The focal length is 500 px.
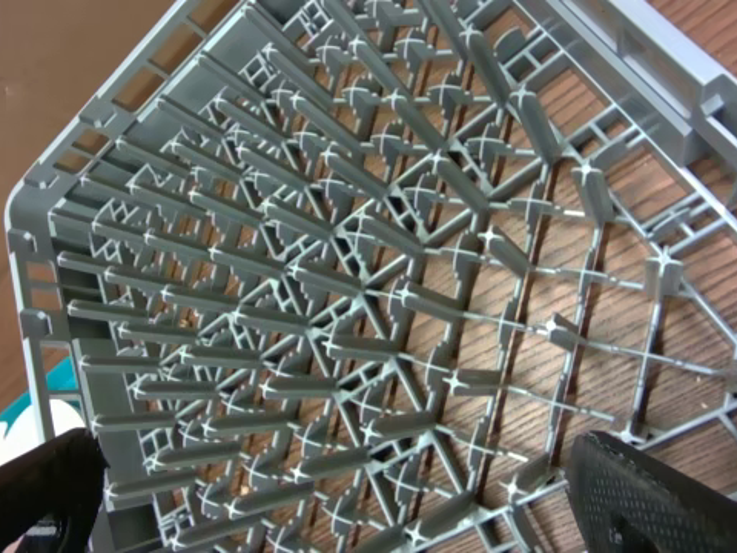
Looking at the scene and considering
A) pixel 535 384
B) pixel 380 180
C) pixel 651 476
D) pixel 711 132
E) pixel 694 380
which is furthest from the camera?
pixel 380 180

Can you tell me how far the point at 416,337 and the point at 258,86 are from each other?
27.6cm

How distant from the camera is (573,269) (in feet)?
0.984

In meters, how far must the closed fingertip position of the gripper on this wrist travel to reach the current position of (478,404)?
0.238

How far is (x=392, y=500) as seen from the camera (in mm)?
324

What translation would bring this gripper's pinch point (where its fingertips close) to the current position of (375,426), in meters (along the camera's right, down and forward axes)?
(0.010, 0.053, 0.197)

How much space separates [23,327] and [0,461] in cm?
22.1

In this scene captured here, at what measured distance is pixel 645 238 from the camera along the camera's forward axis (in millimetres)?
282

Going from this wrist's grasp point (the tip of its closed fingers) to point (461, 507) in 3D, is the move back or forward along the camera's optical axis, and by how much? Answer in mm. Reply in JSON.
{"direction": "forward", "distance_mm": 203}

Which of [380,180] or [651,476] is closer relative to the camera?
[651,476]

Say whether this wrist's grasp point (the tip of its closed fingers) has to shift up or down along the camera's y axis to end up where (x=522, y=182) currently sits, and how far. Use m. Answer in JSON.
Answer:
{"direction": "up", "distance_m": 0.095}

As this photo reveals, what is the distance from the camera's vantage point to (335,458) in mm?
306

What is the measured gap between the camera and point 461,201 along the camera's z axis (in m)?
0.343

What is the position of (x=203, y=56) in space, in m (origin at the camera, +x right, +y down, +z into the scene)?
(-0.145, -0.193, 0.425)

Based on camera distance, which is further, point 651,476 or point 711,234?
point 711,234

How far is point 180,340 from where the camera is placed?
41.1cm

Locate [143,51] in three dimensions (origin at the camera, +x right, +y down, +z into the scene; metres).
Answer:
(-0.191, -0.191, 0.408)

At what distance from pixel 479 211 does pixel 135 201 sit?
352 millimetres

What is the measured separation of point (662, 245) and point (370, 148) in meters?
0.205

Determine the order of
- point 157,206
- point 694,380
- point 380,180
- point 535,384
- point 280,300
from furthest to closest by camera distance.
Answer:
1. point 157,206
2. point 280,300
3. point 380,180
4. point 535,384
5. point 694,380

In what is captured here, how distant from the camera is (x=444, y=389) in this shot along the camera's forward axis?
32.8 centimetres

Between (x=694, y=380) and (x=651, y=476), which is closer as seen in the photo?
(x=651, y=476)

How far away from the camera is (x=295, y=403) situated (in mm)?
376

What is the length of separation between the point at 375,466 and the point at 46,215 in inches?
16.36

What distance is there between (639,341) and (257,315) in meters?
0.224

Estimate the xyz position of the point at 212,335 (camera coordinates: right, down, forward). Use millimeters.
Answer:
(-135, 51, 422)

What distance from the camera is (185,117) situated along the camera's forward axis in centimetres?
44.6
